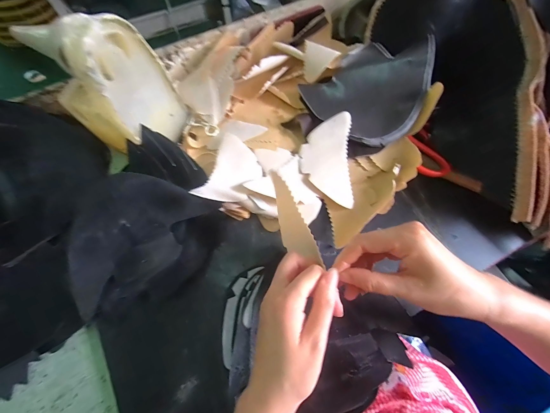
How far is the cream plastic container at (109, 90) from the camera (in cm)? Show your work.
Edge pixels: (10, 27), (179, 139)
Real size ~ 28.2 cm
Size in pixels = sqrt((179 - 10)**2 + (139 - 27)**2) = 203 px
Focal length ~ 250 px
Depth = focal length * real size / size in pixels = 250 * 28.2 / 203 = 34.7 cm
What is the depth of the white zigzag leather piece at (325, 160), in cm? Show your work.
Edge pixels: (344, 111), (347, 208)
Real size ~ 14.6 cm
Size in pixels = sqrt((347 - 344)**2 + (208 - 111)**2) = 97 px
Depth = focal length * real size / size in pixels = 250 * 14.6 / 97 = 37.6 cm
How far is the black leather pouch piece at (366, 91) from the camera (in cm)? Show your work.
Edge pixels: (298, 87), (430, 87)
Real size ~ 21.0 cm
Size in pixels = 430 - 298 = 132 px
Depth = focal length * real size / size in pixels = 250 * 21.0 / 132 = 39.8 cm
